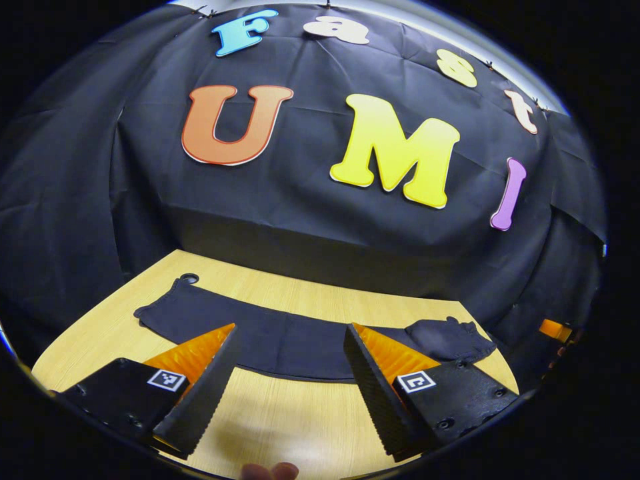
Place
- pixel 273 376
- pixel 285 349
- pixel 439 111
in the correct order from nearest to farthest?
pixel 273 376
pixel 285 349
pixel 439 111

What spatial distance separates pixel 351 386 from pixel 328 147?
588mm

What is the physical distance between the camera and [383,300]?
0.63 metres

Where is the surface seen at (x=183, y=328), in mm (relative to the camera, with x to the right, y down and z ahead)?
(-257, 194, 315)

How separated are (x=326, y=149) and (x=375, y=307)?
50.9 centimetres

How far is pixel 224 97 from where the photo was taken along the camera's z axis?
42.4 centimetres

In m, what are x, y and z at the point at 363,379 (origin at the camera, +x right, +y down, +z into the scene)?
(0.027, 0.089, 0.095)

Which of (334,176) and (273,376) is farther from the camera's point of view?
(334,176)

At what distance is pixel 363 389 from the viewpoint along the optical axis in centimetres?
9.0

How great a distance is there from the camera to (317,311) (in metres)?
0.51

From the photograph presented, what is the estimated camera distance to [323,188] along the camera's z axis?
517mm

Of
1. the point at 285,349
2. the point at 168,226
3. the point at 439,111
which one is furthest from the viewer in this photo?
the point at 168,226

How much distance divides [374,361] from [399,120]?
0.59 meters

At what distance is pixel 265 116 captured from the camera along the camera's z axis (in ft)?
1.48

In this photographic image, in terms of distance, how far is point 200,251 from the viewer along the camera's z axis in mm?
617

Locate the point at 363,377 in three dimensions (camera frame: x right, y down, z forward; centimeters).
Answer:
(2.7, 8.7, 9.4)

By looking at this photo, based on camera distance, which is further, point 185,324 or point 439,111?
point 439,111

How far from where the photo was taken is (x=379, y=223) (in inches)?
21.53

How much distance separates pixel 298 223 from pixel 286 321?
27.8 centimetres

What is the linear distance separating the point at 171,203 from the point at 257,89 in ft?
1.47

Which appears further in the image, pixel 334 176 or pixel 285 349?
pixel 334 176

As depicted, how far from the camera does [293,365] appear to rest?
0.32 metres

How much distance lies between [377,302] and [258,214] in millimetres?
453
